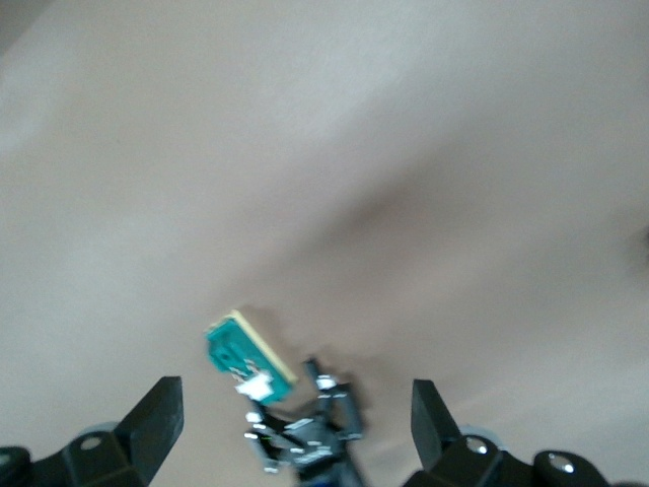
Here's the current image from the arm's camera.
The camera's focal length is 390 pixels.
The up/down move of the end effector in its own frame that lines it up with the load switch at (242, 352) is 0.094 metres down.
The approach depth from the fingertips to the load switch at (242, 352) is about 0.272 metres.
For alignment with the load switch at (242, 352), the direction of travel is left.
